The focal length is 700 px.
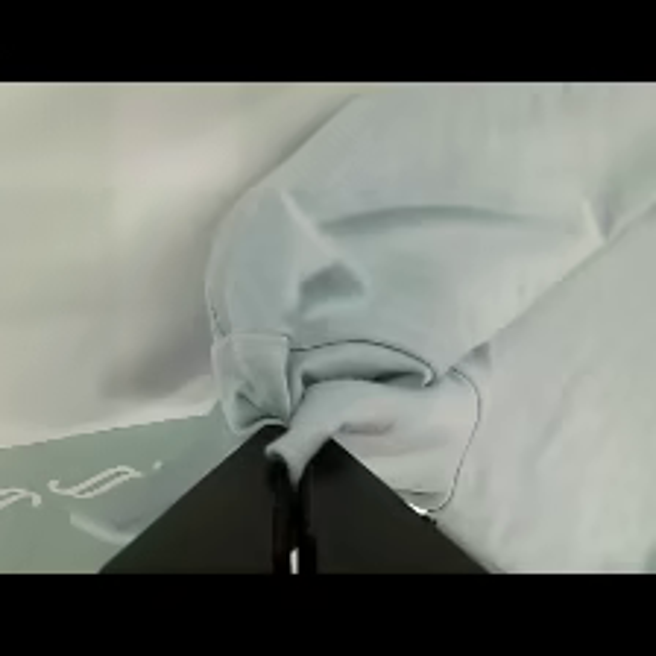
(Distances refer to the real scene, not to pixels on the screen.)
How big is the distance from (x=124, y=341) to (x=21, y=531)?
71 millimetres

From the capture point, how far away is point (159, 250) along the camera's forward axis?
225 mm

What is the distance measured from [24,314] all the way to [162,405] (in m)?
0.055

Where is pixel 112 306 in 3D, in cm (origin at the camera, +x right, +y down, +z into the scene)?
(-6.1, -1.1, 22.3)

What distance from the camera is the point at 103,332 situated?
224 mm

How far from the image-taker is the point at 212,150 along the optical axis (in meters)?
0.225

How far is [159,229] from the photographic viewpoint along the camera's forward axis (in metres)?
0.224

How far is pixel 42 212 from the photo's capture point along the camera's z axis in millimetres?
206

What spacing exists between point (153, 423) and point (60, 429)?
0.101 ft

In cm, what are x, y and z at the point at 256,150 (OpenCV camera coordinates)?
(-1.6, -6.2, 23.2)

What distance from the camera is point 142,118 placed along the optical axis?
0.696 feet

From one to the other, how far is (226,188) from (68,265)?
5.6 centimetres

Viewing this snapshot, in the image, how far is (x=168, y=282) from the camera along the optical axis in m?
0.230

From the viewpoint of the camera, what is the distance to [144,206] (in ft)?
0.720

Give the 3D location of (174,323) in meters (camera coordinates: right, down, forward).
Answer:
(-0.044, -0.005, 0.235)

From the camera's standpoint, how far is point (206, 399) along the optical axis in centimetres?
24.8
